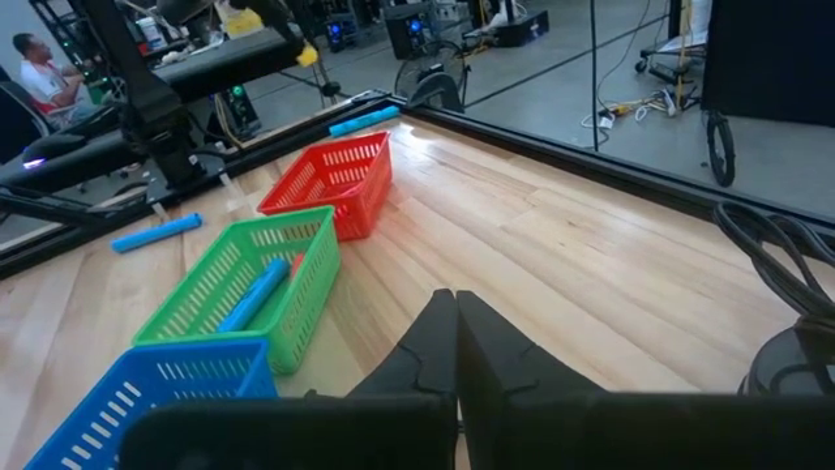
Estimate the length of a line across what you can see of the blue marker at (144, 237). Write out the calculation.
Real size ≈ 12.4 cm
Endpoints: (112, 248), (201, 218)
Size in the image = sqrt((201 - 112)^2 + (248 - 218)^2) = 94 px
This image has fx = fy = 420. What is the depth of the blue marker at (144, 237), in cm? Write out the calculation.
Distance from the camera = focal length * real size / size in the image = 420 * 12.4 / 94 = 55.4 cm
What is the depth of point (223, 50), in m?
0.990
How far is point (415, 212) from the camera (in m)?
0.447
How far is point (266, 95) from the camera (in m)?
4.689
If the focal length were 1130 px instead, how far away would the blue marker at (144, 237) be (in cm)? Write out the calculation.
Distance from the camera = focal length * real size / size in the image = 1130 * 12.4 / 94 = 149.1 cm
